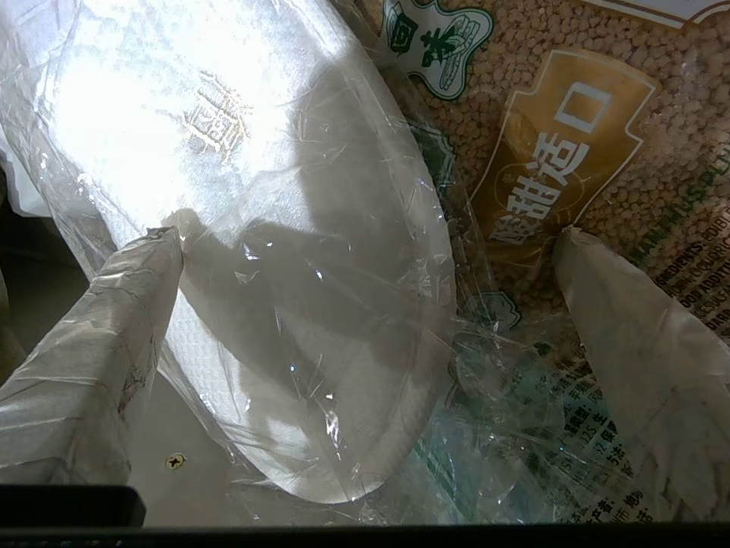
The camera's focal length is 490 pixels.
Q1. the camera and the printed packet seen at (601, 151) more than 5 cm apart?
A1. Yep.

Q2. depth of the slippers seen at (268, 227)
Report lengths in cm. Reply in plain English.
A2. Depth: 12.6 cm.

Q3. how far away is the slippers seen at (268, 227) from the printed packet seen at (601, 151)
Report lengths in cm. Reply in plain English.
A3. About 8.3 cm apart.

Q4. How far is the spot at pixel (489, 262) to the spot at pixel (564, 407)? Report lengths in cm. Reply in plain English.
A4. The distance is about 4.9 cm.

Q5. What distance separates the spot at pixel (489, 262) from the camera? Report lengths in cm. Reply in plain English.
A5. Around 14.3 cm.

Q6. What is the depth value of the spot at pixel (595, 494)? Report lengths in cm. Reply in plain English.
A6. The depth is 14.9 cm.

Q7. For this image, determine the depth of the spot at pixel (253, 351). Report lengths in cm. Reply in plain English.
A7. The depth is 14.0 cm.

